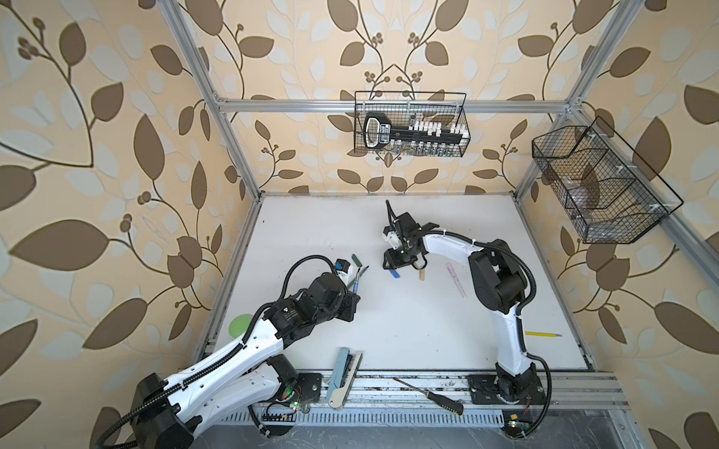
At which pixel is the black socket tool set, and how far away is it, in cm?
(379, 131), 84.8 cm
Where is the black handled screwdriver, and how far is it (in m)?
(456, 408), 0.702 m
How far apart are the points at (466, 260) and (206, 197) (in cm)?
83.6
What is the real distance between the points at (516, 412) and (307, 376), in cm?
56.3
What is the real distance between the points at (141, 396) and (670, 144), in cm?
113.9
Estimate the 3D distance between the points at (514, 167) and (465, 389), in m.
0.859
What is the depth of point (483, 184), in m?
1.214
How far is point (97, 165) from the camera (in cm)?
55.2
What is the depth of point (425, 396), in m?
0.736
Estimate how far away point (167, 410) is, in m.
0.401
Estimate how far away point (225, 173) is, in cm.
104.0
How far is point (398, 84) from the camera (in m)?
0.888
